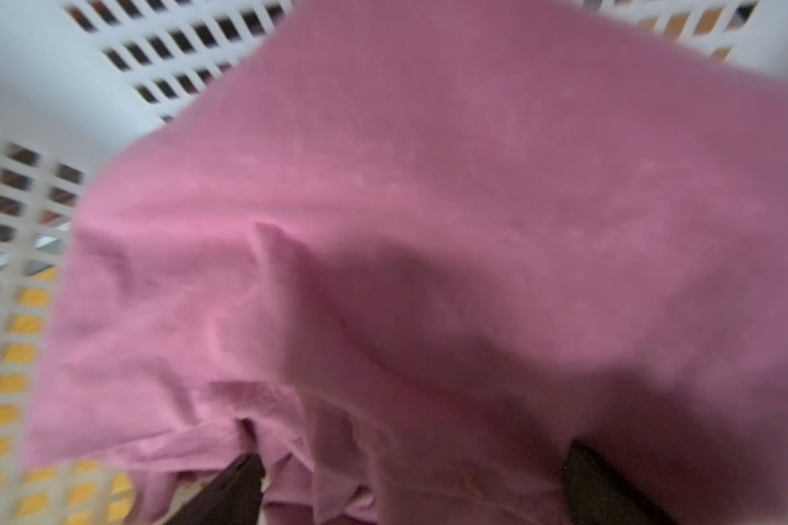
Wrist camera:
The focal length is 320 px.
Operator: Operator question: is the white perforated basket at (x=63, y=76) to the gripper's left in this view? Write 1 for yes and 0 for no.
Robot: 1
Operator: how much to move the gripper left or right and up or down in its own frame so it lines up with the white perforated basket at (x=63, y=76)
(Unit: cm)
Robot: It's 13.7 centimetres to the left and 10.0 centimetres up.
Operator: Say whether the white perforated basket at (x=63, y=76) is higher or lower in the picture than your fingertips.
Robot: In the picture, the white perforated basket at (x=63, y=76) appears higher than the fingertips.
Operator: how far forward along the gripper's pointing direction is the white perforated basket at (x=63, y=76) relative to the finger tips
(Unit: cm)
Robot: Roughly 8.6 centimetres ahead of the tips.
